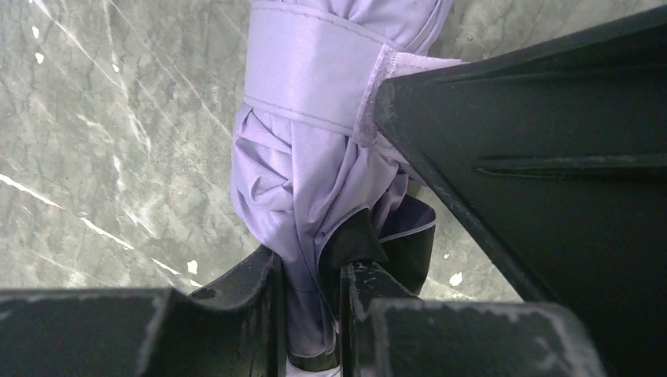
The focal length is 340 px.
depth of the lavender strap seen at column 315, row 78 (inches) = 4
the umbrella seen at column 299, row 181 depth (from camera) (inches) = 4
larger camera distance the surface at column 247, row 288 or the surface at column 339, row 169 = surface at column 339, row 169
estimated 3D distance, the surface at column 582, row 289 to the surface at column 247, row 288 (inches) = 3
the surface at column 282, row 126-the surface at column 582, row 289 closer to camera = surface at column 582, row 289
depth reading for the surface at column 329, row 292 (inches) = 3
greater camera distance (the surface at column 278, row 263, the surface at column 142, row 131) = surface at column 142, row 131
